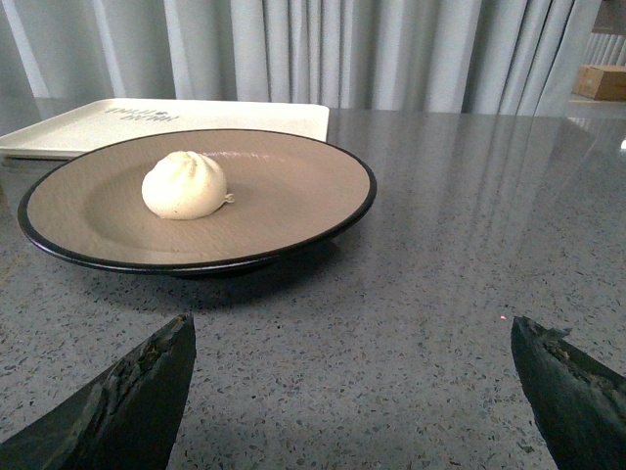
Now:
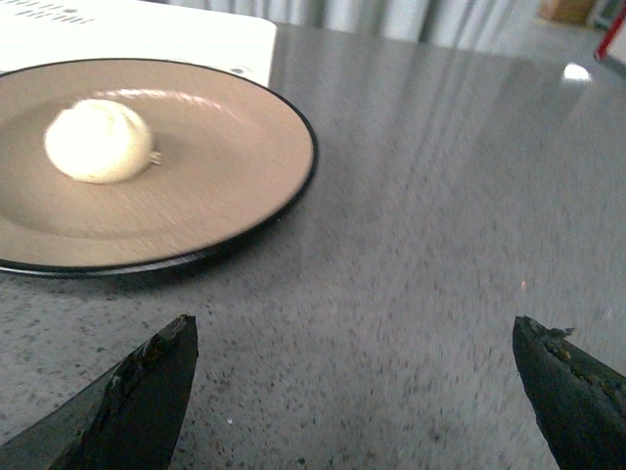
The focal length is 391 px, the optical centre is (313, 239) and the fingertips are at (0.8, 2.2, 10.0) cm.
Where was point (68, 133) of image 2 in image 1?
[160, 175]
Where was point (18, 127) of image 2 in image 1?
[119, 181]
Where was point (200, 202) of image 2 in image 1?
[267, 230]
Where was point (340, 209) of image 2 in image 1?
[400, 242]
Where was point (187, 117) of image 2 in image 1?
[256, 171]
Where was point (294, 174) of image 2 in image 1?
[354, 200]
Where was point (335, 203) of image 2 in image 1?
[395, 237]
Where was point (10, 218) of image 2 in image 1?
[111, 239]
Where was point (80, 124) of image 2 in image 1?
[169, 167]
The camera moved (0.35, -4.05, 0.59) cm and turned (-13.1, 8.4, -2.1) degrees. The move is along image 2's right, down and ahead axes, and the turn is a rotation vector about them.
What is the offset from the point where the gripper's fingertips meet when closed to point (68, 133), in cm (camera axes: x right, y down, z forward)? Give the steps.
In image 1: (160, 175)
Lens distortion: small
With the camera's turn undone = (160, 175) rotated by (13.1, -8.4, 2.1) degrees = (79, 61)
Parallax in y = 61 - 133 = -72 px
Pixels from centre = 61 - 239 = -178 px
Depth = (focal length * move down - pixels from centre * move ahead) / parallax = (391 * (-4.05) - (-178) * 0.59) / (-72) = (-1583.55 - (-105.02)) / (-72) = -1478.53 / (-72) = 20.5 cm
Right of the camera: about -13.0 cm
Down from the camera: about -5.7 cm
Offset = (right, down, depth) - fingertips = (-13.0, -5.7, 20.5) - (0.8, 2.2, 10.0) = (-13.8, -7.9, 10.5) cm
Would the fingertips close on that exact spot? no
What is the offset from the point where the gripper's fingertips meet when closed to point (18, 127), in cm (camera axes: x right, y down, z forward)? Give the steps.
In image 1: (119, 181)
Lens distortion: small
With the camera's turn undone = (119, 181) rotated by (13.1, -8.4, 2.1) degrees = (28, 64)
Parallax in y = 64 - 127 = -63 px
Pixels from centre = 64 - 239 = -175 px
Depth = (focal length * move down - pixels from centre * move ahead) / parallax = (391 * (-4.05) - (-175) * 0.59) / (-63) = (-1583.55 - (-103.25)) / (-63) = -1480.3 / (-63) = 23.5 cm
Right of the camera: about -18.0 cm
Down from the camera: about -6.8 cm
Offset = (right, down, depth) - fingertips = (-18.0, -6.8, 23.5) - (0.8, 2.2, 10.0) = (-18.8, -9.0, 13.5) cm
Would the fingertips close on that exact spot? no
